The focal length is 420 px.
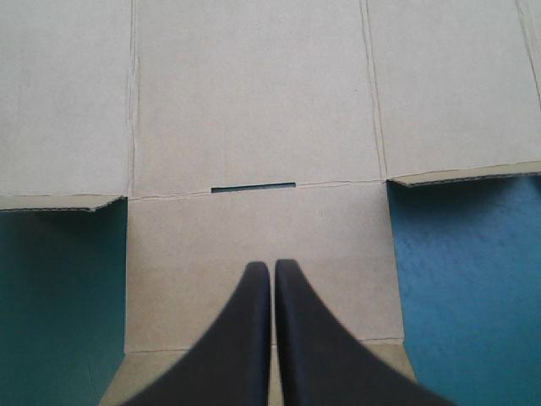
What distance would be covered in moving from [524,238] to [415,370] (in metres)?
0.108

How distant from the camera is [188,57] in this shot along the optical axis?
32.1 centimetres

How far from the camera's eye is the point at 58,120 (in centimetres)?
32.0

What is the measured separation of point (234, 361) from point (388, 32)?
0.290 meters

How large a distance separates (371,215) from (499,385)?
124 millimetres

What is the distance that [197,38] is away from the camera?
32.4 centimetres

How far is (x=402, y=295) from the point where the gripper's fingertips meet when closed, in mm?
176

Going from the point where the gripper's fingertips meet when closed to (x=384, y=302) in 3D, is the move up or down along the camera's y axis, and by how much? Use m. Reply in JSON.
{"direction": "down", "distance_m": 0.046}

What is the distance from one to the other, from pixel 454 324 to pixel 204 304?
159 mm

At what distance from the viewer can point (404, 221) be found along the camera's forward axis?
0.279 m

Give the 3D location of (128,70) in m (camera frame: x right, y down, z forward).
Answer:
(-0.107, -0.086, 0.324)

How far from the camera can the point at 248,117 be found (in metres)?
0.306

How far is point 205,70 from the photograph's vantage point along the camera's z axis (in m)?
0.317

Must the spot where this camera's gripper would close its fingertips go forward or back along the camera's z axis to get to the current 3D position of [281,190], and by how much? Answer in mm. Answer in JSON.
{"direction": "forward", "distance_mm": 172}

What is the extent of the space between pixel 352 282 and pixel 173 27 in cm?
23.3

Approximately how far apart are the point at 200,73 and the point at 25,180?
15.2 cm

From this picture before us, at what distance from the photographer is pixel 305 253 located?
281mm

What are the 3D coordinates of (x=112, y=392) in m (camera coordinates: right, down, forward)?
(-0.100, 0.136, 0.273)

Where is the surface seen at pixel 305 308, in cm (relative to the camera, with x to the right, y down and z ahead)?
(0.8, 2.7, 8.9)

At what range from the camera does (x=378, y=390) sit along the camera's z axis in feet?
0.198

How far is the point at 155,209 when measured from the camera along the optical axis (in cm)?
29.8

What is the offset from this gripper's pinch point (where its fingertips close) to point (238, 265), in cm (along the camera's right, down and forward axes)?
(-2.1, 2.5, 16.4)
